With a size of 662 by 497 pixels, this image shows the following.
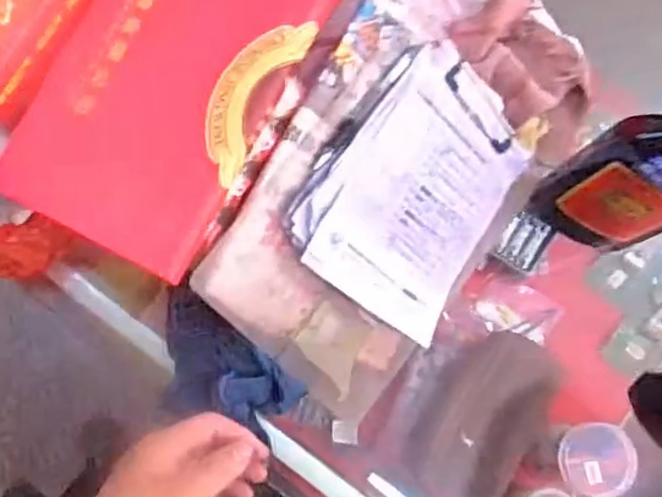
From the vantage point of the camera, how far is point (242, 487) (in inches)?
16.54

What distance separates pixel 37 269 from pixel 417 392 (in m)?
0.50

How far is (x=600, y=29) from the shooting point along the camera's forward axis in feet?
2.67

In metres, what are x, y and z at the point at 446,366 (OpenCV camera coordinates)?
(0.140, 0.151, 0.871)

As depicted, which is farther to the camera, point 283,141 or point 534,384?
point 534,384

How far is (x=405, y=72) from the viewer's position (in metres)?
0.59

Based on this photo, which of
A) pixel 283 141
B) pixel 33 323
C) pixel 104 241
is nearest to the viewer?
pixel 104 241

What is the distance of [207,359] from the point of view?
0.59 metres

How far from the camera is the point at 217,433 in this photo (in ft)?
1.32

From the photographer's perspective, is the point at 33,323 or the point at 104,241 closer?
the point at 104,241

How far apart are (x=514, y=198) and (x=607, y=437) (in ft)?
1.02

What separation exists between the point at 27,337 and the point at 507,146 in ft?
3.50

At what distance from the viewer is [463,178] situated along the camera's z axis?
2.090 feet

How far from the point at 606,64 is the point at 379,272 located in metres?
0.40

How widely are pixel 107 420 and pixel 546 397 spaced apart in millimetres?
894

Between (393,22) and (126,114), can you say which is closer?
(126,114)

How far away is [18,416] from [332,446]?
821 millimetres

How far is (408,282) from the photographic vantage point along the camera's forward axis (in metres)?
0.62

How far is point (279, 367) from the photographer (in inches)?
22.62

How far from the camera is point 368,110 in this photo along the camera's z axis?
579 mm

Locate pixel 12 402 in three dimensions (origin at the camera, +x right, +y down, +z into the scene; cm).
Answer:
(-66.6, 32.2, 132.3)

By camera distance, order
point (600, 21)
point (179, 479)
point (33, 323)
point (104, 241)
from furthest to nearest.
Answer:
point (33, 323) → point (600, 21) → point (104, 241) → point (179, 479)

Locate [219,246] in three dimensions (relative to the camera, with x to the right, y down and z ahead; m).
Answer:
(-0.090, -0.001, 0.534)
